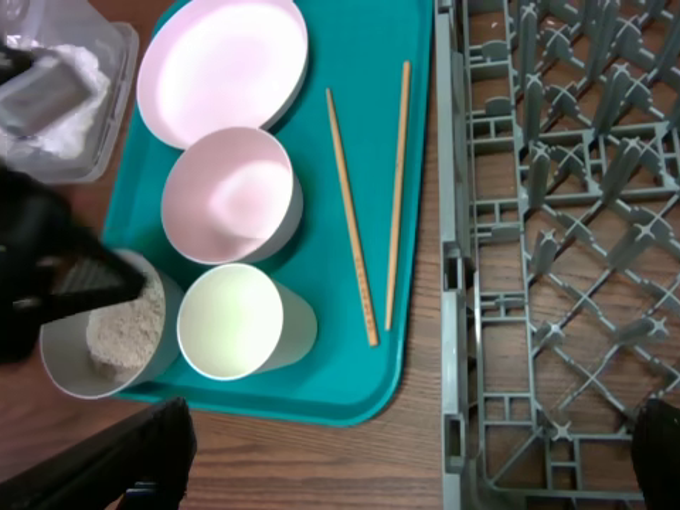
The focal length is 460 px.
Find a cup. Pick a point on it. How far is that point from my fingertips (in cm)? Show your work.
Where the fingertips would meet: at (409, 421), depth ≈ 9.5 cm
Cup: at (247, 327), depth ≈ 31.9 cm
Ahead = object depth - fingertip depth = 31.9 - 9.5 = 22.4 cm
Right of the fingertips ≈ -11.3 cm
Down from the fingertips ≈ 1.7 cm
Distance = √(ahead² + right² + down²) = √(22.4² + (-11.3)² + 1.7²) = 25.1 cm
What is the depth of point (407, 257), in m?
0.36
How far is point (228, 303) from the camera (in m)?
0.32
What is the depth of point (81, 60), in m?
0.45
